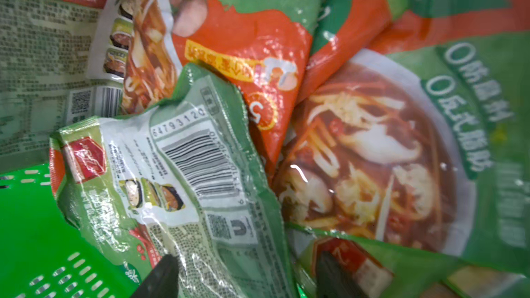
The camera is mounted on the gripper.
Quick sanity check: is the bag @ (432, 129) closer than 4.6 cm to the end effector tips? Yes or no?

no

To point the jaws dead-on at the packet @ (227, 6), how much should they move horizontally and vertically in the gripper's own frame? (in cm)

left 0.7 cm; up 8.8 cm

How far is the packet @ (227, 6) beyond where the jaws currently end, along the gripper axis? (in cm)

approximately 3.2 cm

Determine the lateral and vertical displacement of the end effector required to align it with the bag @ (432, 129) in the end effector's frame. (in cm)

right 6.1 cm; up 5.5 cm

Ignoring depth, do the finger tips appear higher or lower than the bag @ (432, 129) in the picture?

lower

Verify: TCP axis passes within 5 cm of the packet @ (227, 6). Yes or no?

no

